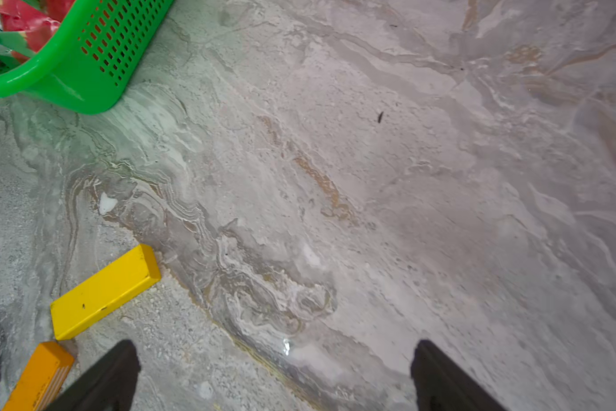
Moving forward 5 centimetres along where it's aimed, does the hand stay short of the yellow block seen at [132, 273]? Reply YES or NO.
YES
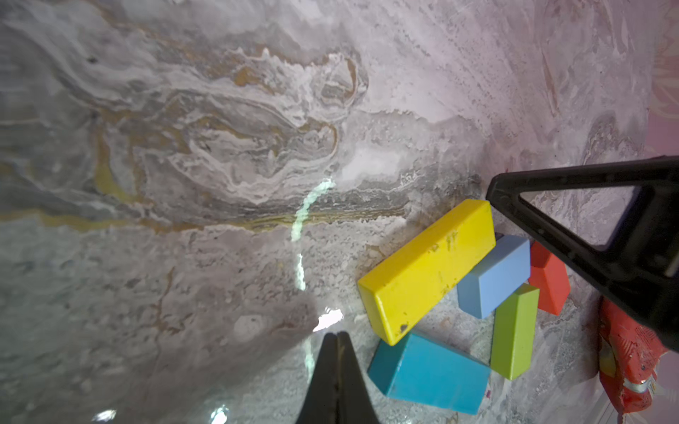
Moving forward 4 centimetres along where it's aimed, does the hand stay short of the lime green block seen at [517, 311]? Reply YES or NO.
YES
